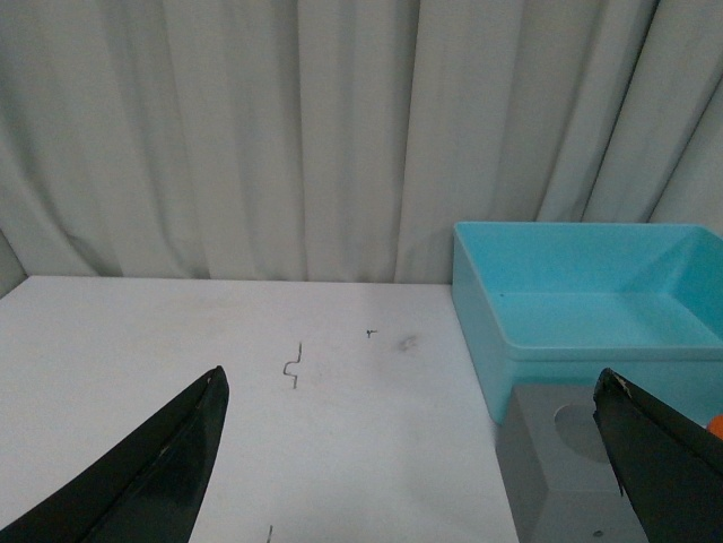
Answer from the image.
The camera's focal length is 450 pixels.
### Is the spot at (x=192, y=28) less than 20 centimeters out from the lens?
No

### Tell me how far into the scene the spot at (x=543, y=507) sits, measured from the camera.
28.2 centimeters

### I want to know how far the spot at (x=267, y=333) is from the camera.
53.0 centimeters

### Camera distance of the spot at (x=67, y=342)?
51.6 centimeters

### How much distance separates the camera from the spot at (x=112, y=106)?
47.7 centimeters

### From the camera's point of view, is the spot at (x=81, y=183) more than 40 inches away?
No

